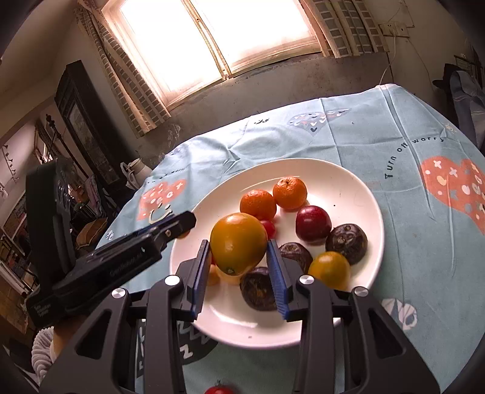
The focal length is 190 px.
The width of the orange-yellow fruit is 36 millimetres.
The plate has a depth from the camera of 202 millimetres.
The depth of the orange-yellow fruit is 107 millimetres.
The direct distance between the orange-yellow fruit at x=238, y=242 and the plate at x=348, y=182 works out to 172 millimetres.
